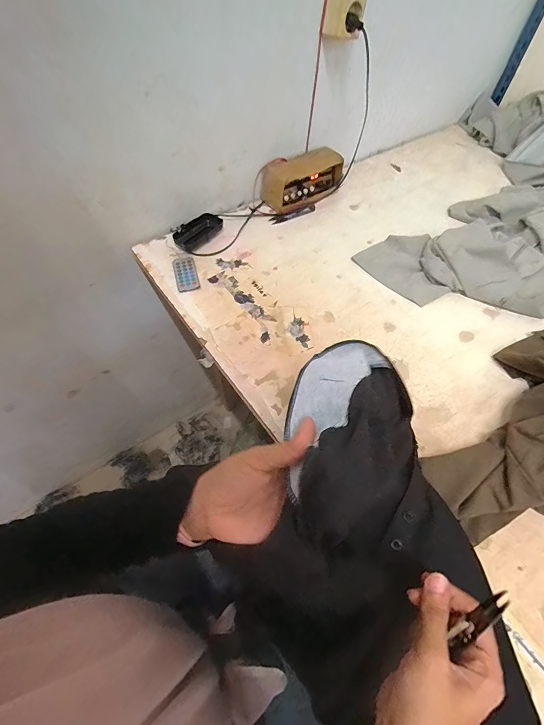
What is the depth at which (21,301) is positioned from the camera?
66.0cm

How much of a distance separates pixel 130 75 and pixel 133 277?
0.386 metres

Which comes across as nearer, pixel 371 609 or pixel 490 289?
pixel 371 609

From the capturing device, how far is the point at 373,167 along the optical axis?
832 millimetres

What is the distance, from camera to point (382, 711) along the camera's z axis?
24.6 cm

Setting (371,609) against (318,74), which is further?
(318,74)

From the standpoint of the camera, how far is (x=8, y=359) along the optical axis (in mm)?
727

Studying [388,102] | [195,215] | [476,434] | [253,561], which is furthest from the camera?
[388,102]

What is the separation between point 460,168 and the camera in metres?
0.844

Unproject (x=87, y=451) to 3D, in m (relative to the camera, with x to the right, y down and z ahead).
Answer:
(-0.617, 0.300, 1.080)

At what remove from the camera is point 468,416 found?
47.0cm

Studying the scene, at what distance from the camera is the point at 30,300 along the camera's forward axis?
668 mm

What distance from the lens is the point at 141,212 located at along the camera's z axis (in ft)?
2.124

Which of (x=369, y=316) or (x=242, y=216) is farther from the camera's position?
(x=242, y=216)

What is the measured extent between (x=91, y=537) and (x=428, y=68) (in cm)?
118.2

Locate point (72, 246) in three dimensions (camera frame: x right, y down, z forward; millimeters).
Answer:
(-383, -223, 619)

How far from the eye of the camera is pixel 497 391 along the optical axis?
49.1 cm

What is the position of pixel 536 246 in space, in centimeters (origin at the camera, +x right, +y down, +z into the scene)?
(51.0, -22.5, 62.3)

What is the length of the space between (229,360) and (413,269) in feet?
1.300

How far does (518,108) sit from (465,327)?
749 millimetres

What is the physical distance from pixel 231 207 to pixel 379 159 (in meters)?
0.439

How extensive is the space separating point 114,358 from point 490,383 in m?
0.851

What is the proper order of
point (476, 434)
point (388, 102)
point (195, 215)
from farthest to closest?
point (388, 102) > point (195, 215) > point (476, 434)
